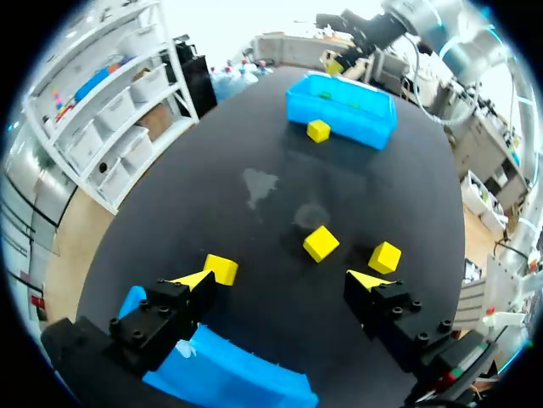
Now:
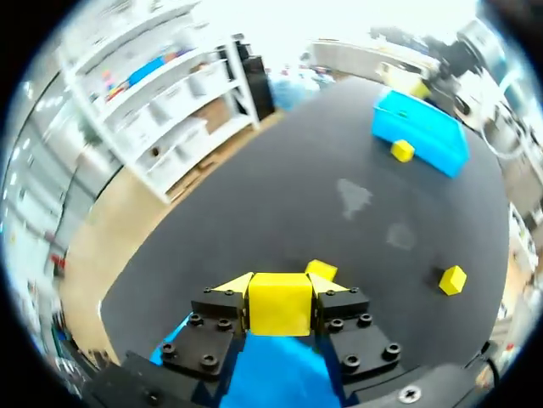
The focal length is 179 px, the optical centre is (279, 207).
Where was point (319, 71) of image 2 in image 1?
[260, 65]
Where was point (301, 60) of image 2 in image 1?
[244, 56]
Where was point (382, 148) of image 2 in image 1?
[297, 131]
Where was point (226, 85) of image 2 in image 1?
[167, 89]
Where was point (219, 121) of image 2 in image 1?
[162, 126]
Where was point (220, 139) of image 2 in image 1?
[163, 145]
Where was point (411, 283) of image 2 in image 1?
[331, 266]
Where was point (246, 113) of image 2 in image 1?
[189, 115]
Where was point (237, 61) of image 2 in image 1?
[177, 64]
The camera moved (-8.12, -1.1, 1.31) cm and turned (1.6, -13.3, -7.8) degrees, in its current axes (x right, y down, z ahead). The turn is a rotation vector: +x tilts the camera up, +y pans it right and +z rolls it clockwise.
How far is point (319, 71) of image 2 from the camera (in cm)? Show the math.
Same point in image 1: (260, 65)
Lens distortion: too large to triangulate
Depth ≈ 142.2 cm
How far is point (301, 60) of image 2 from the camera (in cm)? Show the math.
Same point in image 1: (244, 56)
Lens distortion: too large to triangulate
Depth ≈ 161.5 cm
